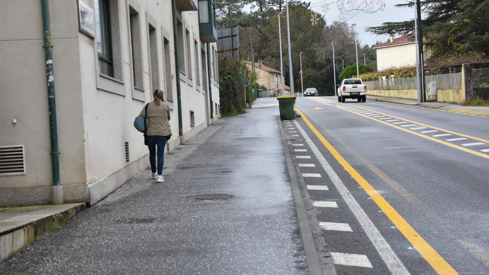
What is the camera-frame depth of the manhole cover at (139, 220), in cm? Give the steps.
Opposite edges: (128, 221), (154, 220)
Physical size across the line of sight ≈ 32.9 cm
Size in pixels = √((154 − 128)² + (221 − 220)²) = 26 px
Focal length ≈ 610 px
Depth = focal length × physical size ÷ size in pixels = 610 × 32.9 ÷ 26 = 771.9 cm
